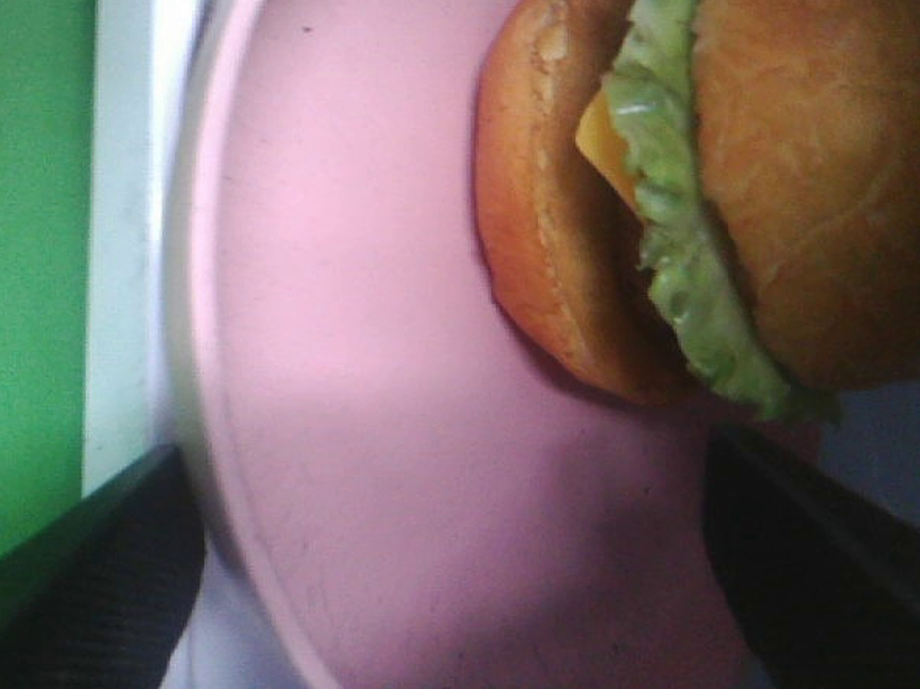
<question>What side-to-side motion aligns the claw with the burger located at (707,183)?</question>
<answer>2 inches right.</answer>
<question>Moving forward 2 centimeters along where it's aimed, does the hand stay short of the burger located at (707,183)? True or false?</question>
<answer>True.</answer>
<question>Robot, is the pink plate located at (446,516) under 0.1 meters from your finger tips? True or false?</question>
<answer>True.</answer>
